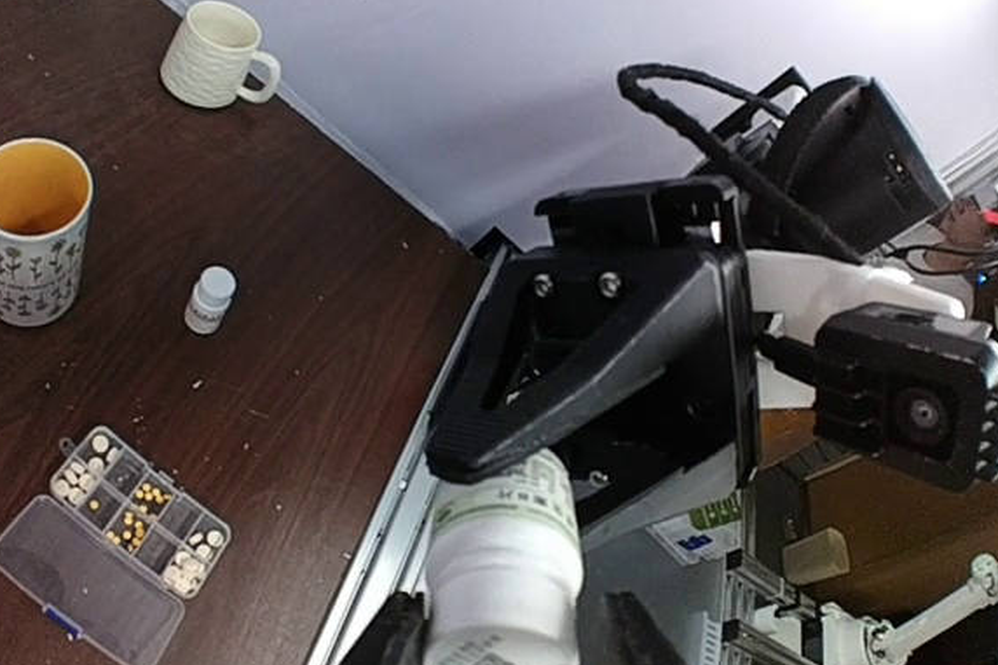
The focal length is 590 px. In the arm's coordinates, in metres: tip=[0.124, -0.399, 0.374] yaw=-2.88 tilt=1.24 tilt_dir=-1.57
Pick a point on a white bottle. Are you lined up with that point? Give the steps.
White bottle: pixel (505, 573)
Where the gripper would land if lowered vertically: (514, 619)
Gap right in the picture ~ -0.008 m
Gap up in the picture ~ 0.005 m
Picture right, in the arm's axes = (cos(yaw), sin(yaw)) = (cos(-2.88), sin(-2.88)) = (-0.966, -0.259)
Picture up, in the arm's axes = (-sin(yaw), cos(yaw)) = (0.259, -0.966)
Move = gap right * picture right + gap up * picture up = -0.008 * (-0.966, -0.259) + 0.005 * (0.259, -0.966) = (0.009, -0.003) m
New position = tip + move = (0.124, -0.399) + (0.009, -0.003) = (0.133, -0.402) m
Distance to move = sqrt(0.009**2 + (-0.003)**2) = 0.009 m
Lined up (within 0.02 m)? 0.009 < 0.02, so yes
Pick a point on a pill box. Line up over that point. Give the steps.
Pill box: pixel (110, 550)
Where the gripper would land if lowered vertically: (514, 619)
Gap right in the picture ~ -0.075 m
Gap up in the picture ~ 0.064 m
Picture right, in the arm's axes = (cos(yaw), sin(yaw)) = (cos(-2.88), sin(-2.88)) = (-0.966, -0.259)
Picture up, in the arm's axes = (-sin(yaw), cos(yaw)) = (0.259, -0.966)
Move = gap right * picture right + gap up * picture up = -0.075 * (-0.966, -0.259) + 0.064 * (0.259, -0.966) = (0.089, -0.042) m
New position = tip + move = (0.124, -0.399) + (0.089, -0.042) = (0.213, -0.441) m
Distance to move = sqrt(0.089**2 + (-0.042)**2) = 0.098 m
Lined up to begin with (within 0.02 m)? 0.098 >= 0.02, so no
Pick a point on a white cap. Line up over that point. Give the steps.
White cap: pixel (215, 288)
Where the gripper would land if lowered vertically: (514, 619)
Gap right in the picture ~ -0.069 m
Gap up in the picture ~ 0.270 m
Picture right, in the arm's axes = (cos(yaw), sin(yaw)) = (cos(-2.88), sin(-2.88)) = (-0.966, -0.259)
Picture up, in the arm's axes = (-sin(yaw), cos(yaw)) = (0.259, -0.966)
Move = gap right * picture right + gap up * picture up = -0.069 * (-0.966, -0.259) + 0.270 * (0.259, -0.966) = (0.137, -0.243) m
New position = tip + move = (0.124, -0.399) + (0.137, -0.243) = (0.261, -0.642) m
Distance to move = sqrt(0.137**2 + (-0.243)**2) = 0.279 m
Lined up to begin with (within 0.02 m)? 0.279 >= 0.02, so no
